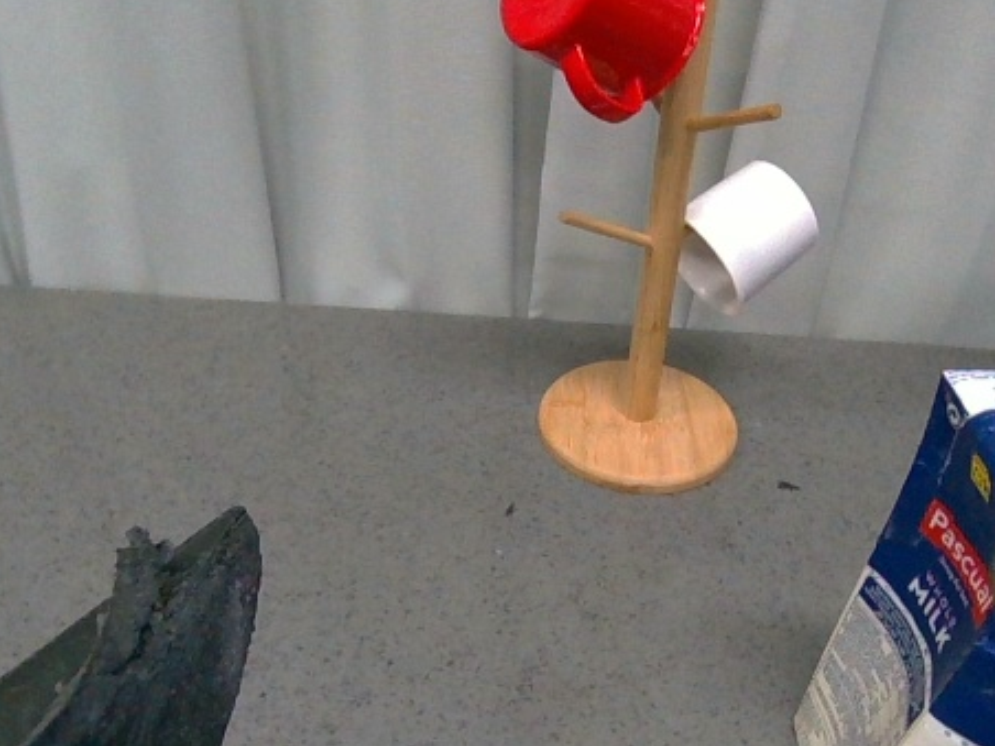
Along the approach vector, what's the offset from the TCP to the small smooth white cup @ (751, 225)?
39.4cm
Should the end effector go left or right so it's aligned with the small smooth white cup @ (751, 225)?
right
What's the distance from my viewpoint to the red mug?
37.6cm
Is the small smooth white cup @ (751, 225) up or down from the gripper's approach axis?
down
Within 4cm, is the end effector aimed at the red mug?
yes
